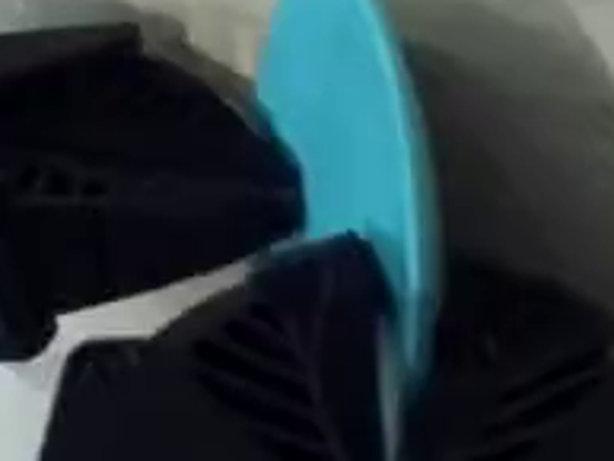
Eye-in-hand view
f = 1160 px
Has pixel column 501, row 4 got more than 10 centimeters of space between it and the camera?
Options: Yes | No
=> Yes
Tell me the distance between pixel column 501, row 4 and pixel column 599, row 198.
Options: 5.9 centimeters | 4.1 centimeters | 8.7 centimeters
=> 4.1 centimeters
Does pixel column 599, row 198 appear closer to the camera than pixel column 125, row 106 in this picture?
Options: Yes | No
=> Yes
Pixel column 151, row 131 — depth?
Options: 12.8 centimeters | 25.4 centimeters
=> 25.4 centimeters
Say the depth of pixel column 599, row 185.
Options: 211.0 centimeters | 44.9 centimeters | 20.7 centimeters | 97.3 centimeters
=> 20.7 centimeters
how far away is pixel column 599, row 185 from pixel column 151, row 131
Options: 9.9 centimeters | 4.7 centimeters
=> 9.9 centimeters
